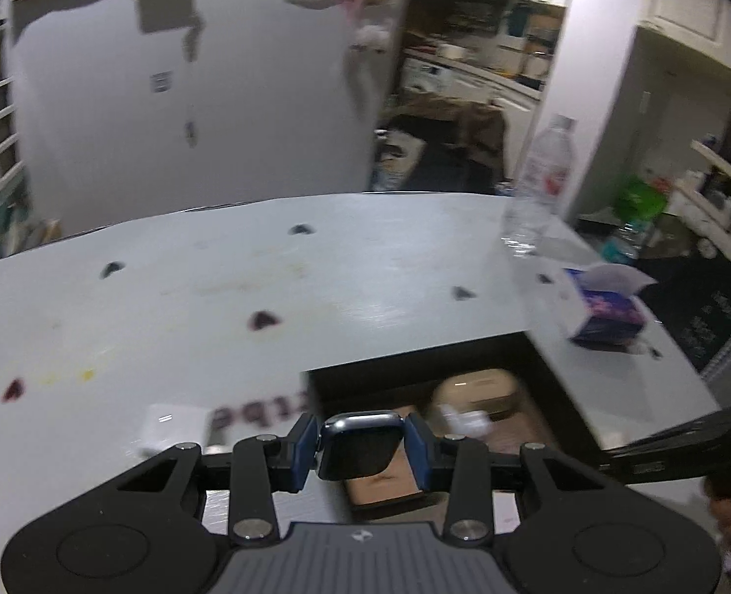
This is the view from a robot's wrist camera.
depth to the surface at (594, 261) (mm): 568
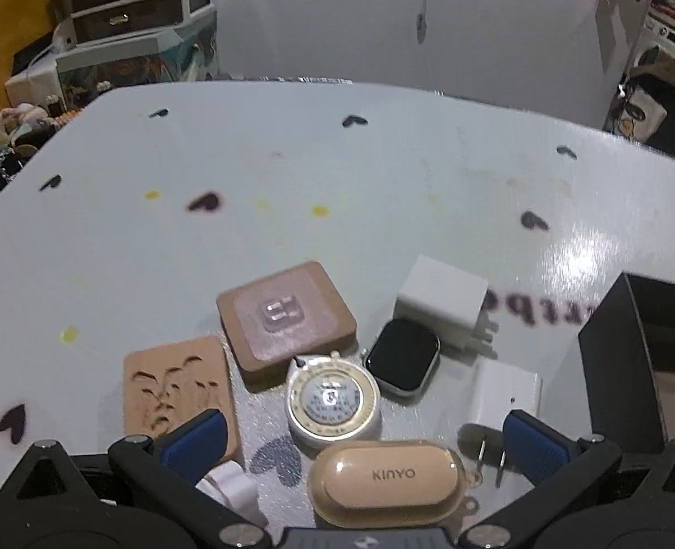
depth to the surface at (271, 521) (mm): 183
